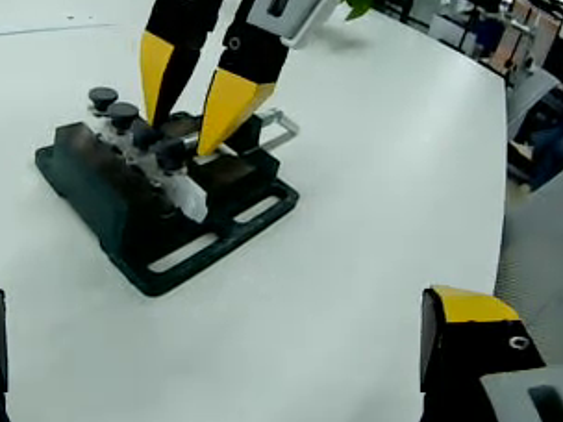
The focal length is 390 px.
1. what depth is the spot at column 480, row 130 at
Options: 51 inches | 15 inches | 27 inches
27 inches
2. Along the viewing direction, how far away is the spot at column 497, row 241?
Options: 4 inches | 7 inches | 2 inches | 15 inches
15 inches
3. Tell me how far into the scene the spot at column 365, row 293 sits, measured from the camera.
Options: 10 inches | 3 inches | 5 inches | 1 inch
10 inches
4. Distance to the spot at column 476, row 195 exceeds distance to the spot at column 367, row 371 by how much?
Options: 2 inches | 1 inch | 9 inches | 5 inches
9 inches
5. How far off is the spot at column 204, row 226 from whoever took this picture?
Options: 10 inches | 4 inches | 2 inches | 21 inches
10 inches
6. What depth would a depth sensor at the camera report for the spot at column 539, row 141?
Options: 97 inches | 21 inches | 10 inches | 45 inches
97 inches
